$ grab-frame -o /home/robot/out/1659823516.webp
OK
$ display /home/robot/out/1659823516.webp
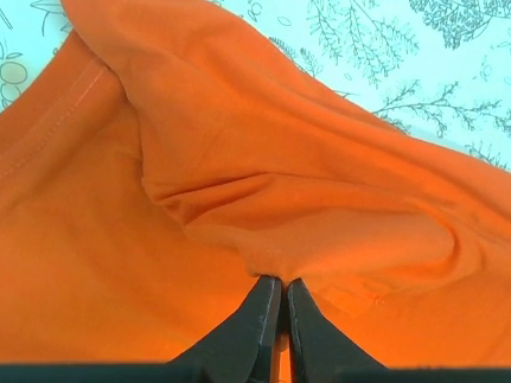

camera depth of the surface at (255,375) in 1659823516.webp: 7.1cm
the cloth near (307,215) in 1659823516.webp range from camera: 26.4cm
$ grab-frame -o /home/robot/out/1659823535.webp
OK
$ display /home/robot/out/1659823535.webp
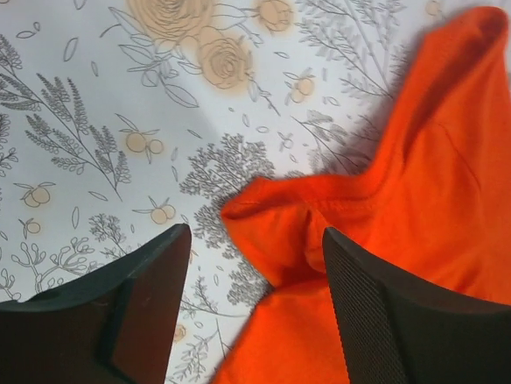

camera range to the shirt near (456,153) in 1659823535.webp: 24.9cm
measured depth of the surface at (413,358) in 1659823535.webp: 6.3cm
